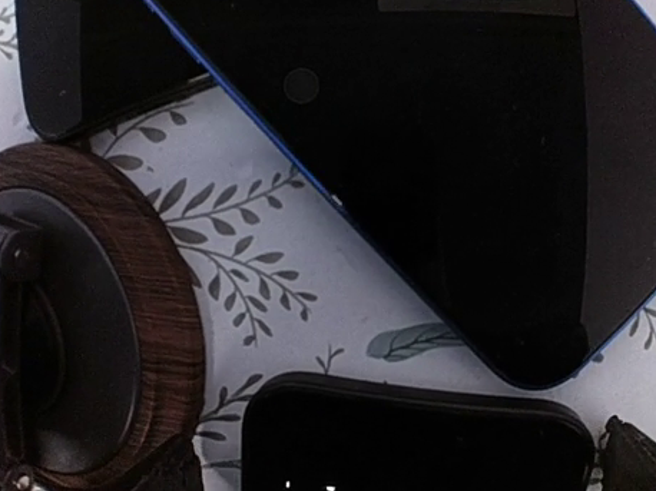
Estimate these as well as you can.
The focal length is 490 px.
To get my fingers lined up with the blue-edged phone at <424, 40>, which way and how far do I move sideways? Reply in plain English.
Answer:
I need to move sideways to line up with the blue-edged phone at <424, 40>, and the move is 0.4 cm to the right.
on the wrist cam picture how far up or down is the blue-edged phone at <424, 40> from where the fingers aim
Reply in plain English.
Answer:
From the hand camera's perspective, the blue-edged phone at <424, 40> is offset from the gripper centerline by 8.0 cm up.
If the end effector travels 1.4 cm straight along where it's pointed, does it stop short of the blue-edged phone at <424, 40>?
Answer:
yes
